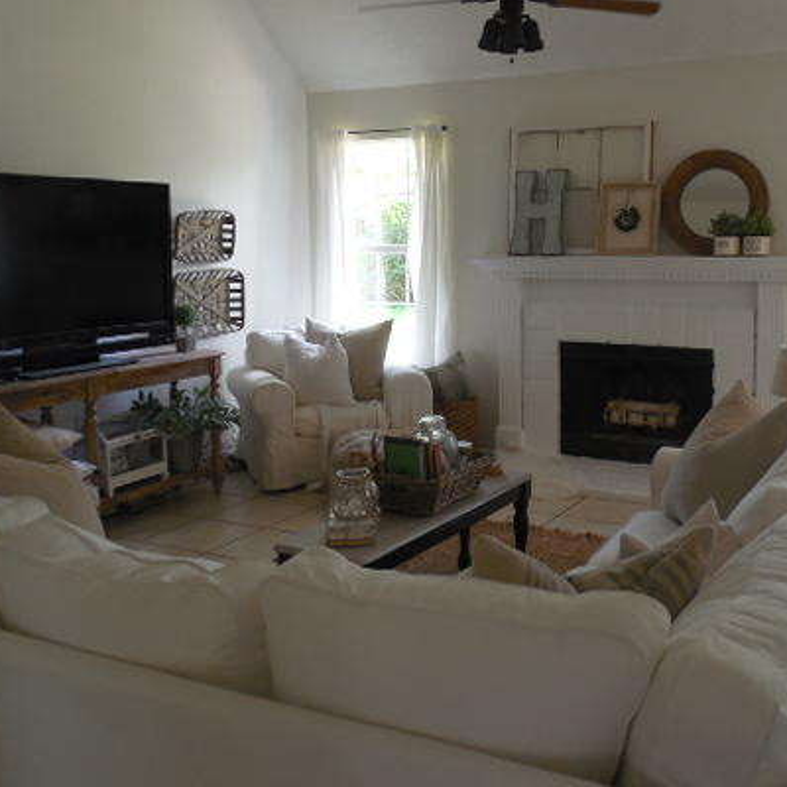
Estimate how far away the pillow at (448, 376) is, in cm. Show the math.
Opposite edges: (453, 352), (467, 399)
Real size ≈ 32.1 cm
Size in pixels = √((467 − 453)² + (399 − 352)²) = 49 px
Focal length ≈ 910 px
Distance = focal length × real size / size in pixels = 910 × 32.1 / 49 = 596.1 cm
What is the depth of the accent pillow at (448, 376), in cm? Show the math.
Opposite edges: (453, 352), (467, 399)
Real size ≈ 32.1 cm
Size in pixels = √((467 − 453)² + (399 − 352)²) = 49 px
Distance = focal length × real size / size in pixels = 910 × 32.1 / 49 = 596.1 cm
